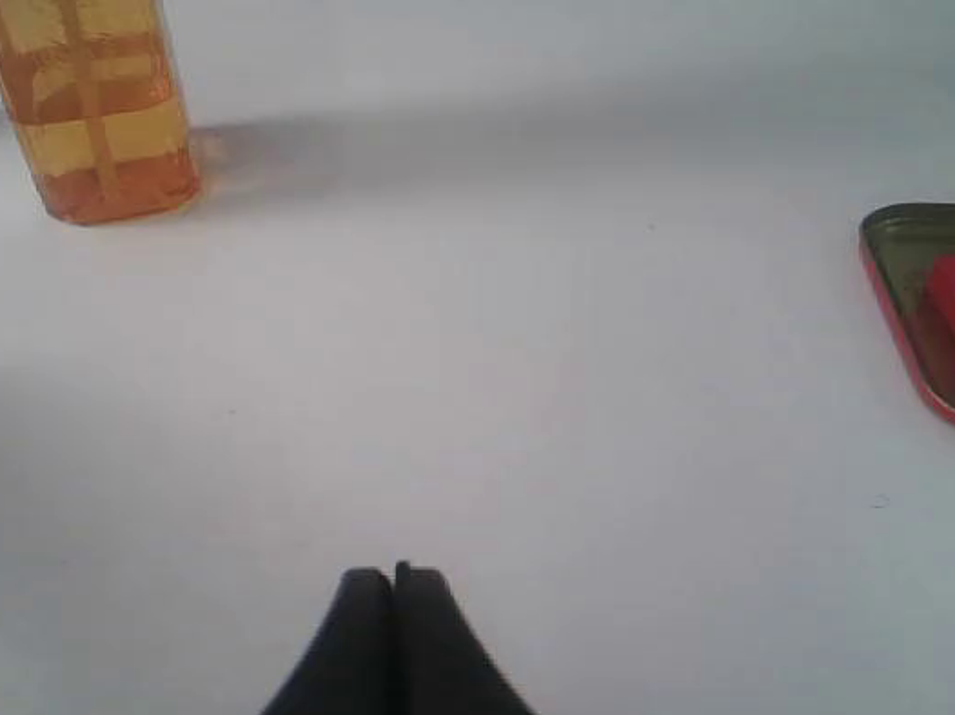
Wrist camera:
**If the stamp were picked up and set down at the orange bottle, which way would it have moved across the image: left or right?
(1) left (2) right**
1

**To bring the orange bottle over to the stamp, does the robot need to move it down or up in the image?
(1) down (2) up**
1

